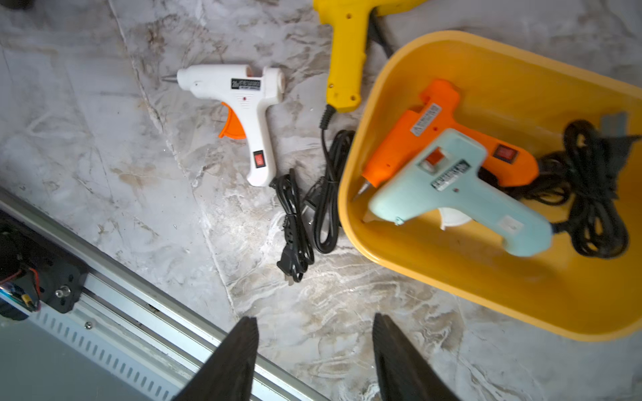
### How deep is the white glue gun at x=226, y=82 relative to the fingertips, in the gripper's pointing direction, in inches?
~6.9 in

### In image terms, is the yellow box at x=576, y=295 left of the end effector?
nope

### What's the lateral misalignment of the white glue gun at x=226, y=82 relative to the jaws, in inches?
3.5 in left

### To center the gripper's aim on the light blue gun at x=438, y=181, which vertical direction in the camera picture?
up

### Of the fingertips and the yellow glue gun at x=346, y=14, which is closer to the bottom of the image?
the fingertips

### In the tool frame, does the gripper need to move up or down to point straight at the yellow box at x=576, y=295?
down

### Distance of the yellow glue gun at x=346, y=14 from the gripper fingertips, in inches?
~8.8 in

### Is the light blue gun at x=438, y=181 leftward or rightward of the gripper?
right

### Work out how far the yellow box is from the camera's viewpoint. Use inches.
~8.4 in

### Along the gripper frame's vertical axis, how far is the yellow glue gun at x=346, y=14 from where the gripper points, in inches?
5.3 in up

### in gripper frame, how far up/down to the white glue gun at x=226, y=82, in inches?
3.3 in up

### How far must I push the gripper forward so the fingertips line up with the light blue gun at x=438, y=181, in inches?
~4.0 in

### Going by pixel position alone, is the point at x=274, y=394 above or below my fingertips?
below

